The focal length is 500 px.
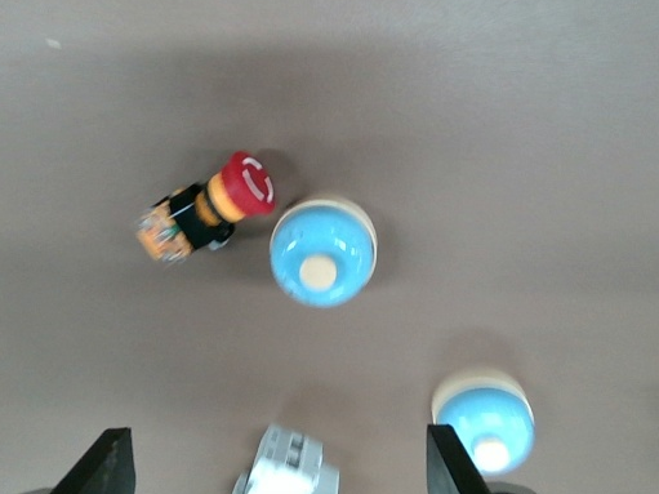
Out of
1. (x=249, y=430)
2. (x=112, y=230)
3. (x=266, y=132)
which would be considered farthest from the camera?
(x=249, y=430)

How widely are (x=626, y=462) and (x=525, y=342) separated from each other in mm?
120

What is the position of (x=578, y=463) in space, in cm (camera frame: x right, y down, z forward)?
(17.2, 15.0, 34.7)

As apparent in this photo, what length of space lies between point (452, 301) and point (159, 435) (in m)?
0.245

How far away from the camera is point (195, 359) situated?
348mm

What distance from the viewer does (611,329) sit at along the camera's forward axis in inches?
12.09

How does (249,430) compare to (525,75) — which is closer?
(525,75)

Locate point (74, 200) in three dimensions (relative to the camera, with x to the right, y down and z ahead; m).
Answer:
(-0.163, -0.030, 0.311)

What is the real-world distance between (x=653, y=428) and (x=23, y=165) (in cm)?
43.9

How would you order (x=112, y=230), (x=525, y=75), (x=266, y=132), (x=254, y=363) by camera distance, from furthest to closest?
(x=254, y=363), (x=112, y=230), (x=266, y=132), (x=525, y=75)

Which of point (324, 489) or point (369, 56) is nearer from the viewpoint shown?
point (369, 56)

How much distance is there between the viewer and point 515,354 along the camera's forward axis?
321 millimetres

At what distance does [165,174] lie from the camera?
29.9 cm

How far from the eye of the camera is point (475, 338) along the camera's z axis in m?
0.319

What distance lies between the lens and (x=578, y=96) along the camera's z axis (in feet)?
0.854

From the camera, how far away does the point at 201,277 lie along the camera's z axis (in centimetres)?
32.3

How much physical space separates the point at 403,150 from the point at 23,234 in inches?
9.95

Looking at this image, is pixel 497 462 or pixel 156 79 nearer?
pixel 156 79

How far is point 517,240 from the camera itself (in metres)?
0.293

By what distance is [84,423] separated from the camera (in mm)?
382

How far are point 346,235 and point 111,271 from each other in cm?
16.9

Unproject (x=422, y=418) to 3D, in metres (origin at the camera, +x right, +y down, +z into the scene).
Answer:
(0.064, 0.119, 0.347)

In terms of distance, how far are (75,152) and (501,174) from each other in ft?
0.826
